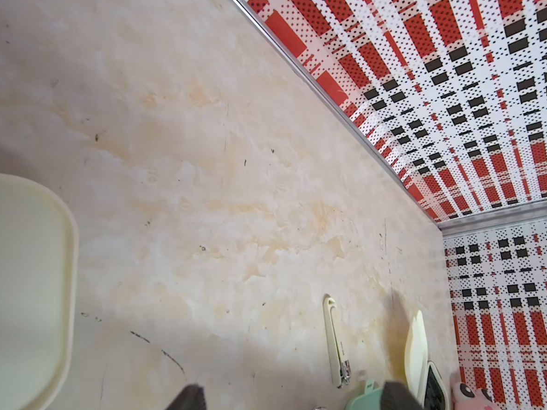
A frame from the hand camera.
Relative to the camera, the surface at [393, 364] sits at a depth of 17 in.
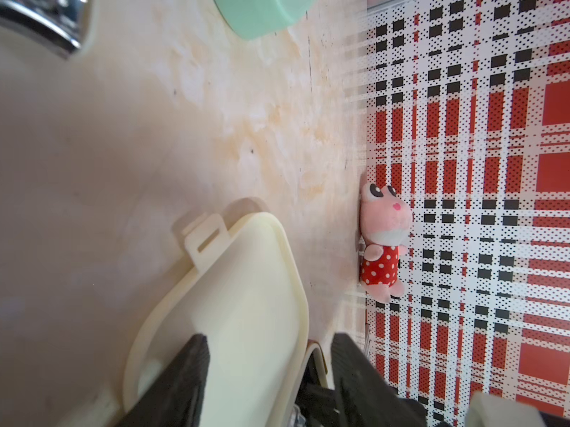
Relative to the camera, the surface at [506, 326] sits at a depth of 21 in.
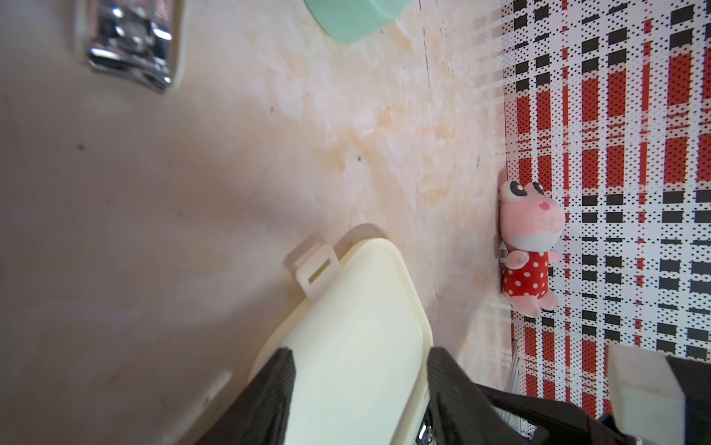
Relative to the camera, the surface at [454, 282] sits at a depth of 10 in.
